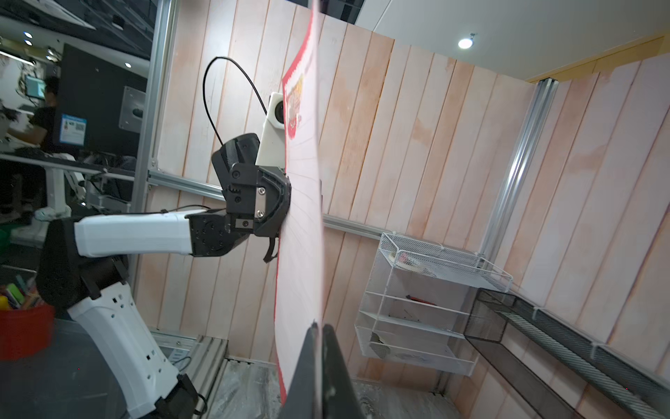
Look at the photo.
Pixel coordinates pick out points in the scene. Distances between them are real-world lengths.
range the spot at pixel (514, 147) to the spot at pixel (583, 398): 583 mm.
3D distance between the spot at pixel (494, 233) and the spot at pixel (354, 42): 668 mm.
measured distance the spot at pixel (391, 258) to the spot at pixel (406, 379): 446 mm.
depth to the spot at pixel (390, 248): 657 mm.
depth of the spot at pixel (391, 258): 611 mm.
the spot at pixel (354, 42) z-depth: 640 mm.
